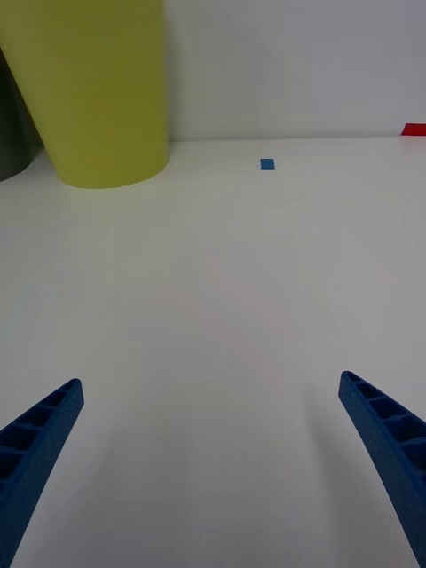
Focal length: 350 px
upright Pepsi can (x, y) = not found
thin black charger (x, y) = no thin black charger in this image
the light green bin near (98, 90) / the spot at pixel (96, 183) distance (m) = 0.110
distance from camera to the spot at pixel (355, 104) (m) = 0.534
